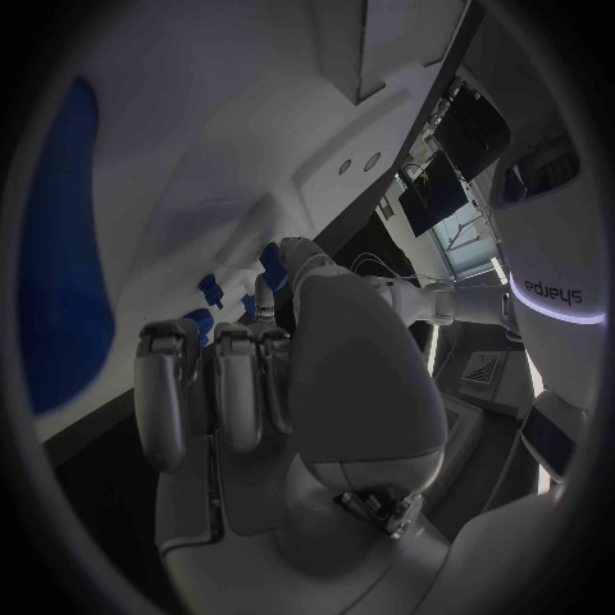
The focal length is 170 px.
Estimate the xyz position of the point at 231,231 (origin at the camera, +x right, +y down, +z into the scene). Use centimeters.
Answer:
(-4.5, -3.8, 9.9)

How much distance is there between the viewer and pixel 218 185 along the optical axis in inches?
2.51

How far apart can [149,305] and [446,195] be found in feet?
4.51

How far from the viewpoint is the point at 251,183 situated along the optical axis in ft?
0.26

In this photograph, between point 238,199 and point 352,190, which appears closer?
point 238,199

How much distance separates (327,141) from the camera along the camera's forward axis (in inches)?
3.59

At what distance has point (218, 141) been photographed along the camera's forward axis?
47 millimetres

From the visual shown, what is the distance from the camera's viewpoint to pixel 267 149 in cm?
6.7

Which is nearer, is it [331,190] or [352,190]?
[331,190]

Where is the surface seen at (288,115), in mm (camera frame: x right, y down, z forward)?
(-6, -67, 57)

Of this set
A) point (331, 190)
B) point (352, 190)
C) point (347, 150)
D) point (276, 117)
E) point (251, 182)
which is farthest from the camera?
point (352, 190)

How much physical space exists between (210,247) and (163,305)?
4.6 centimetres

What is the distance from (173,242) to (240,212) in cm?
4.1

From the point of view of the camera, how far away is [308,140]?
0.08m

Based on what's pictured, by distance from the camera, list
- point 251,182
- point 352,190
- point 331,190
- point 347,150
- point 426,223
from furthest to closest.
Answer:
point 426,223 → point 352,190 → point 331,190 → point 347,150 → point 251,182

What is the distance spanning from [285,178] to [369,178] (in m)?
0.15

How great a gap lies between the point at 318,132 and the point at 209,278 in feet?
0.35

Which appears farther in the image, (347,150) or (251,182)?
(347,150)

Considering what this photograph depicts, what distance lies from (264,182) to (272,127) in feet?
0.10

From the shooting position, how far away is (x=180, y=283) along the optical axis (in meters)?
0.09

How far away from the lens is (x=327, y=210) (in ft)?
0.60

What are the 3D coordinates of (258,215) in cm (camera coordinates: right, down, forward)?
(-2.8, -4.6, 10.0)

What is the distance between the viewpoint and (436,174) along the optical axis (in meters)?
0.80
